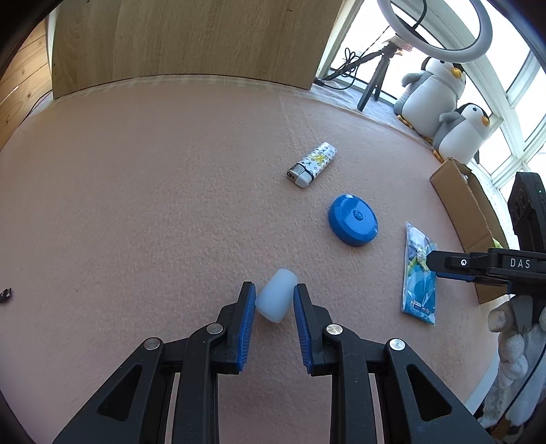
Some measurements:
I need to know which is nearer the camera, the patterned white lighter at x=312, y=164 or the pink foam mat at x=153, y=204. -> the pink foam mat
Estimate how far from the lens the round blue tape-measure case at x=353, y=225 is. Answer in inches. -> 6.7 in
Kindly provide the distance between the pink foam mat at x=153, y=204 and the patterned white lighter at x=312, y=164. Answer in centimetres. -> 15.1 cm
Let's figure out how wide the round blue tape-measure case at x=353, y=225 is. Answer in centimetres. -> 4.9 cm
